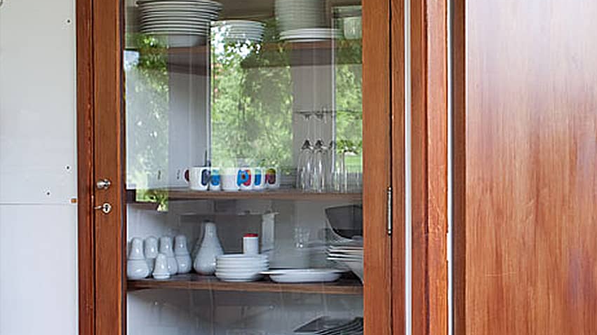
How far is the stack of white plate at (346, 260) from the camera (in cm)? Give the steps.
Edges: (360, 238), (360, 282)
Real size ≈ 11.0 cm
Size in pixels = 282 - 238 = 44 px
Focal length ≈ 1200 px
Distance = focal length * real size / size in pixels = 1200 * 11.0 / 44 = 300.0 cm
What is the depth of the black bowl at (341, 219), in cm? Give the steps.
Edges: (326, 219), (363, 219)
Real size ≈ 9.2 cm
Size in pixels = 363 - 326 = 37 px
Distance = focal length * real size / size in pixels = 1200 * 9.2 / 37 = 298.4 cm
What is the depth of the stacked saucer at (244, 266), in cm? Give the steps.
Edges: (214, 268), (267, 268)
Real size ≈ 13.9 cm
Size in pixels = 267 - 214 = 53 px
Distance = focal length * real size / size in pixels = 1200 * 13.9 / 53 = 314.7 cm
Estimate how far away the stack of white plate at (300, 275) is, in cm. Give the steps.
Edges: (267, 274), (342, 273)
Real size ≈ 19.4 cm
Size in pixels = sqrt((342 - 267)^2 + (274 - 273)^2) = 75 px
Distance = focal length * real size / size in pixels = 1200 * 19.4 / 75 = 310.4 cm
